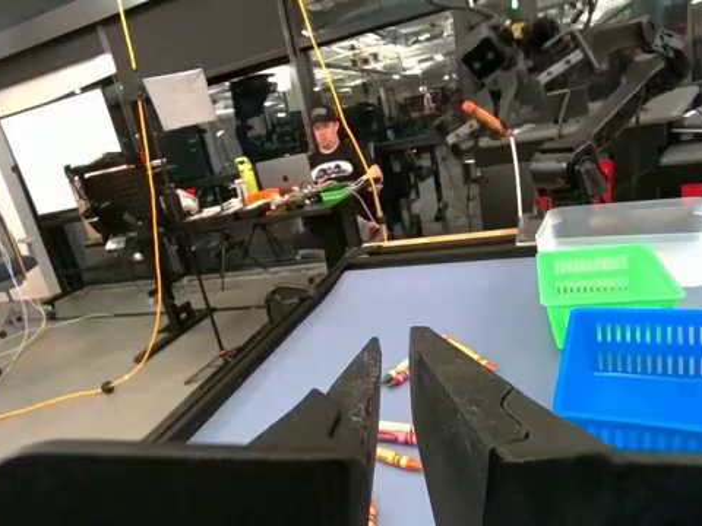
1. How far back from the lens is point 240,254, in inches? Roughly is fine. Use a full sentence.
In camera coordinates, point 240,254 has a depth of 165 in.
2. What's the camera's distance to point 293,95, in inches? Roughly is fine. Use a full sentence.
The distance between the lens and point 293,95 is 136 in.
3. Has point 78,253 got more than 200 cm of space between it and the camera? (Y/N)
Y.
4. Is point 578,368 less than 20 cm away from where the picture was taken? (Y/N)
N.
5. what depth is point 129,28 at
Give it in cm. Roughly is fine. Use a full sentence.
The estimated depth of point 129,28 from the camera is 339 cm.
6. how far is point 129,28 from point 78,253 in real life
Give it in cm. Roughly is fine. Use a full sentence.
Point 129,28 lies at a distance from point 78,253 of about 203 cm.
